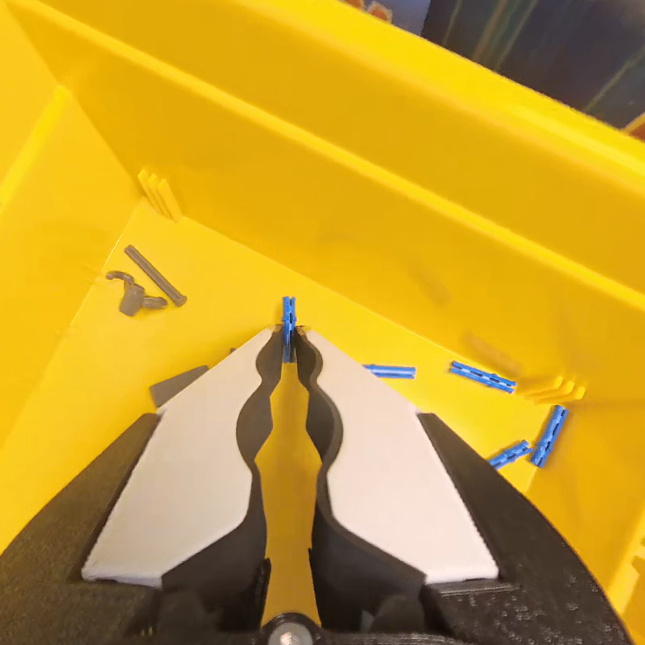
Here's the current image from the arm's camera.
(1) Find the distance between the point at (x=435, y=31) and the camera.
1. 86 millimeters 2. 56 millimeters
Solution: 1.
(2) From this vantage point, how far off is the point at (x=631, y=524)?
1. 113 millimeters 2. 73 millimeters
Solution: 1.
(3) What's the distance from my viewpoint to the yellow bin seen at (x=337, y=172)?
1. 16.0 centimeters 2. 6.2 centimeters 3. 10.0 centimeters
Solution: 3.
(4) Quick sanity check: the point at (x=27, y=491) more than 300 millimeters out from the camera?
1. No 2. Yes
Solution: 1.
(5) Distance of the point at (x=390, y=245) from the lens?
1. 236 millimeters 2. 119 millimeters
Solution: 2.
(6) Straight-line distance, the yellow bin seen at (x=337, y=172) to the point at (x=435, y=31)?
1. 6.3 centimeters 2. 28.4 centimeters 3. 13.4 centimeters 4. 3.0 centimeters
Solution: 4.
